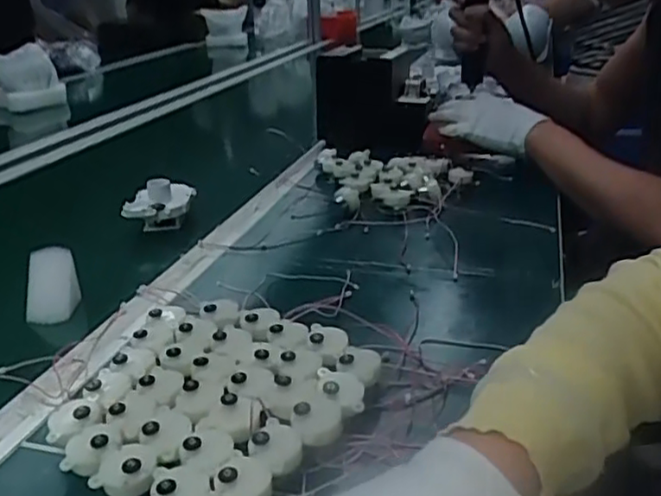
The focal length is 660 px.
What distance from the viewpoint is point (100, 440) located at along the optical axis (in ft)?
1.297

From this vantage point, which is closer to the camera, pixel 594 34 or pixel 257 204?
pixel 257 204

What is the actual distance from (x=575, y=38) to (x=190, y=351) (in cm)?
186.9

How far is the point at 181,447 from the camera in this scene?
39.4 centimetres

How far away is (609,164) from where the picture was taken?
2.356ft

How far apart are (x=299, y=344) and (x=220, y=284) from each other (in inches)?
5.84

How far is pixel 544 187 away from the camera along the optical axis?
2.681 feet

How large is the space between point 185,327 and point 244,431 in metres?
0.128

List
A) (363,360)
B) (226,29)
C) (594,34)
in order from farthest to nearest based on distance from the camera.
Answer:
(594,34)
(226,29)
(363,360)

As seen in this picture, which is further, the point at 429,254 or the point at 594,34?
the point at 594,34

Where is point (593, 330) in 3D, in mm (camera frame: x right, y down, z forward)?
(139, 44, 352)

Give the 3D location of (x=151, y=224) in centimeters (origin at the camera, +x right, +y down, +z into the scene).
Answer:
(-20.4, -2.7, 75.5)

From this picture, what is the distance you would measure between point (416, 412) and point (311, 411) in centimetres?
8.4

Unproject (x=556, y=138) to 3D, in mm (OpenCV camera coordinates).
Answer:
(273, -132, 801)

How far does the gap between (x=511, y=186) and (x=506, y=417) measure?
58.6 cm

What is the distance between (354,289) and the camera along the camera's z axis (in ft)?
1.975

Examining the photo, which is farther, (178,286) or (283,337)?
(178,286)

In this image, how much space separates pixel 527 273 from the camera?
64.4cm

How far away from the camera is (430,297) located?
0.592 m

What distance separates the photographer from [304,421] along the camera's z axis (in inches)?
16.09

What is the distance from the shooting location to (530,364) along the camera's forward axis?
1.118ft

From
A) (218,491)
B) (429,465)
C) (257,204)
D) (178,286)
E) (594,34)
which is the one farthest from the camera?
(594,34)

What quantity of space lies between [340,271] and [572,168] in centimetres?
33.3
